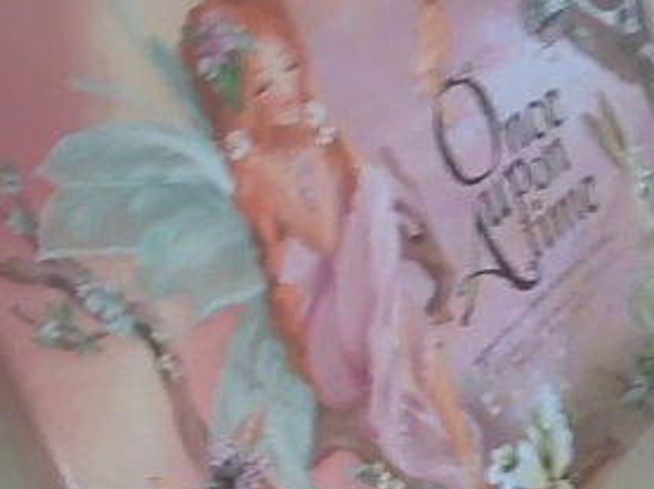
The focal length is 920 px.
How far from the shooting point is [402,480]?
209 millimetres

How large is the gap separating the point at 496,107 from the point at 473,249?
0.039m

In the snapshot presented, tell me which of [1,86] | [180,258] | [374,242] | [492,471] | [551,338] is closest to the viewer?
[1,86]

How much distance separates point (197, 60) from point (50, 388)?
0.067 m

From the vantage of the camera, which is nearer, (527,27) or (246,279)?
(246,279)

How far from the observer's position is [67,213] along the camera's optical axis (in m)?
0.151

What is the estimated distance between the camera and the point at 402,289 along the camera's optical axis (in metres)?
0.213

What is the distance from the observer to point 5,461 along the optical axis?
163 mm

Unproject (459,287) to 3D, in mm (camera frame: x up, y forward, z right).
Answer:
(-10, 229, 32)

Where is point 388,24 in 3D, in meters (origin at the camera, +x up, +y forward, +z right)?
(0.051, 0.215, 0.014)

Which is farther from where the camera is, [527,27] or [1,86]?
[527,27]

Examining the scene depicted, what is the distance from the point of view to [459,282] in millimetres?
229

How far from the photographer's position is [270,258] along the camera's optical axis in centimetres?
18.5

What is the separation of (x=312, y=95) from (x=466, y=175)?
55 mm

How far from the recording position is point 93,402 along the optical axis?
15.3 cm

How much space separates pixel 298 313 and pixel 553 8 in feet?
0.436

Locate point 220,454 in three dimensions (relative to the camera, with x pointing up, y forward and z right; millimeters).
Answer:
(-39, 172, -20)

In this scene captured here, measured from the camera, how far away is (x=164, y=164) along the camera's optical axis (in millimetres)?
166

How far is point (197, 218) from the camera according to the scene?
0.562 ft

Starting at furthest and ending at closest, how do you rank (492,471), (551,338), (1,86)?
(551,338) → (492,471) → (1,86)

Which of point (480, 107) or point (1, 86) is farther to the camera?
point (480, 107)

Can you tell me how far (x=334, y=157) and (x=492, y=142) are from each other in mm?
59

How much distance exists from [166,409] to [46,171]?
4.7cm
